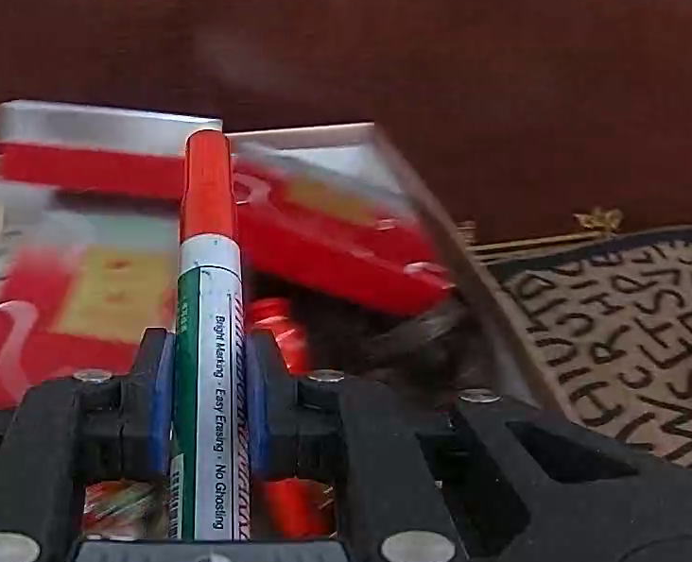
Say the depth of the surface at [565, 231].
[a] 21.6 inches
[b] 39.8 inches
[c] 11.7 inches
[a]
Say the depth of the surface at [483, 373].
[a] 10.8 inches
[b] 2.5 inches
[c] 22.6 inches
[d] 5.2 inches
[a]
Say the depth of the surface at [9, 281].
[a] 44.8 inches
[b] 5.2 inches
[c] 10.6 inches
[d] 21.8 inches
[c]
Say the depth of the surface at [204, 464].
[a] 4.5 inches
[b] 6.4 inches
[a]
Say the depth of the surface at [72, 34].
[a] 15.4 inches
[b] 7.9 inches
[a]
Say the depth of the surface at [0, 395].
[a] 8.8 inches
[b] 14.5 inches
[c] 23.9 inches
[a]
